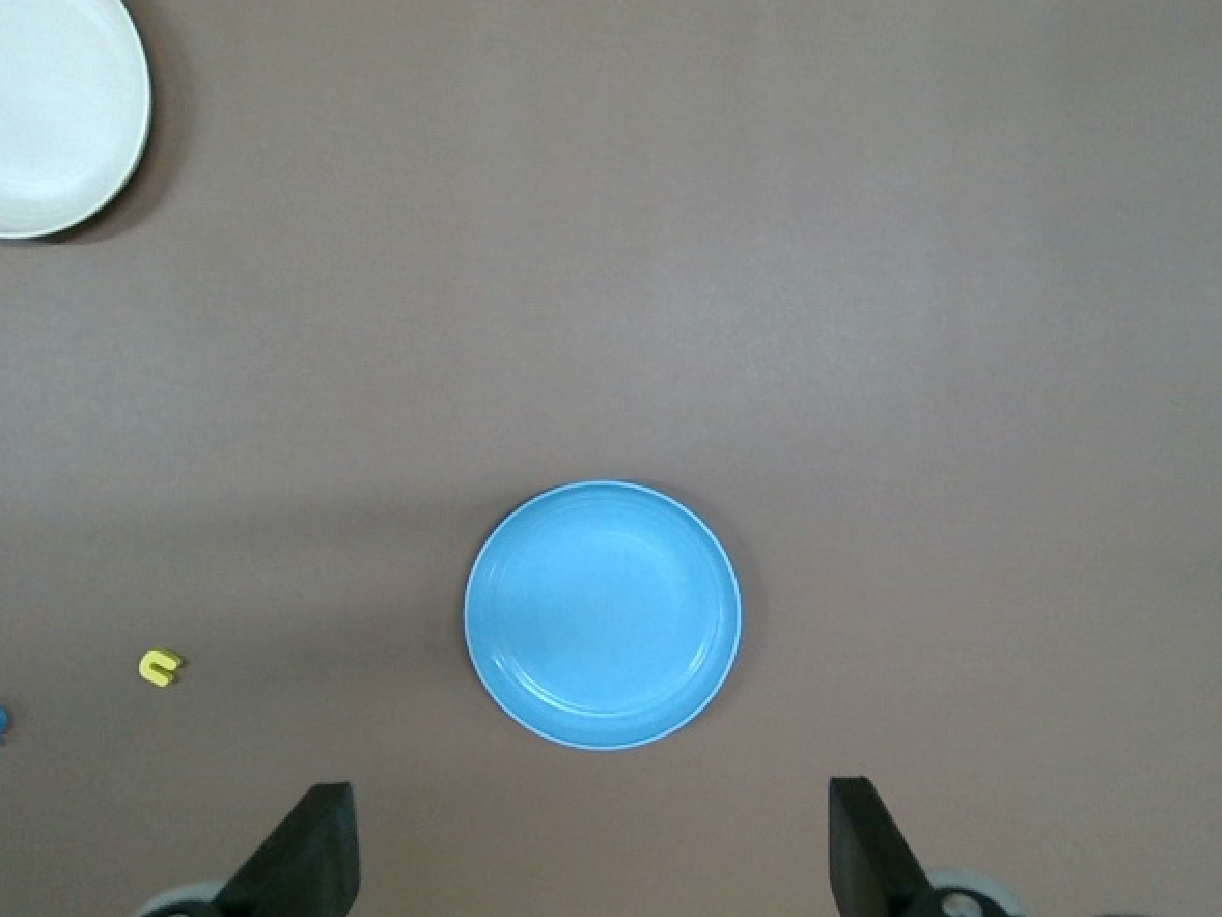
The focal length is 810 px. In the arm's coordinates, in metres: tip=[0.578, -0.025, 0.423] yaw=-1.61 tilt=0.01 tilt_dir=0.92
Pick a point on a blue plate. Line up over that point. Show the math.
Blue plate: pixel (604, 594)
Going straight down, the gripper lands at: (633, 518)
Error right in the image: about -0.023 m
Error up in the image: about -0.056 m
Image right, in the arm's axes = (cos(yaw), sin(yaw)) = (cos(-1.61), sin(-1.61)) = (-0.039, -0.999)
Image up, in the arm's axes = (-sin(yaw), cos(yaw)) = (0.999, -0.039)
Move = error right * image right + error up * image up = -0.023 * (-0.039, -0.999) + (-0.056) * (0.999, -0.039) = (-0.055, 0.025) m
Goal = tip + move = (0.578, -0.025) + (-0.055, 0.025) = (0.523, 0.000) m
Length of the move = sqrt((-0.055)^2 + 0.025^2) = 0.060 m
Lined up to begin with (within 0.02 m)? 0.060 >= 0.02, so no
